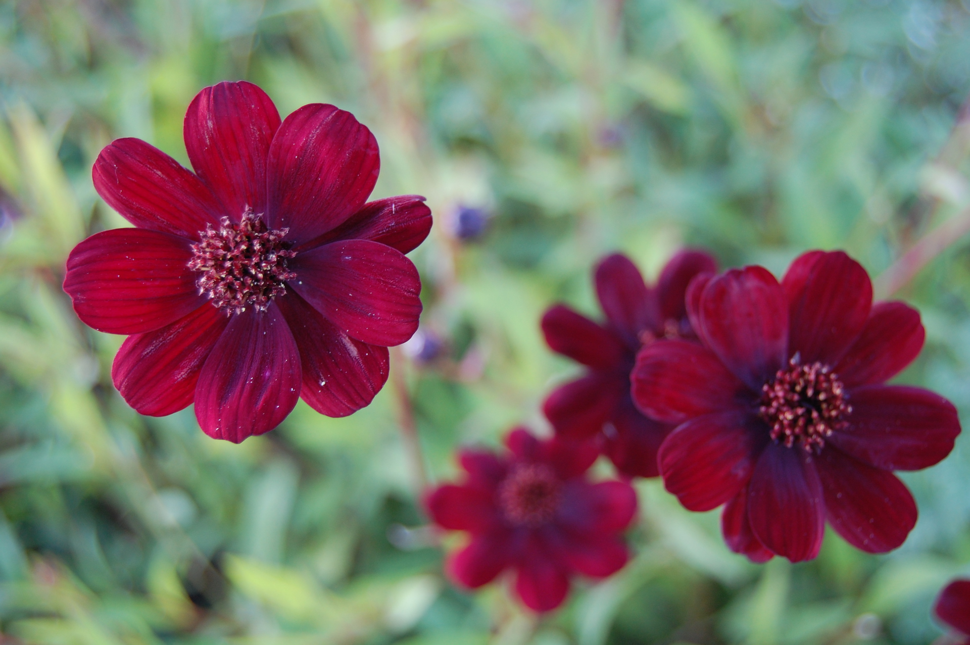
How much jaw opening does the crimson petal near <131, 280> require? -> 14 mm
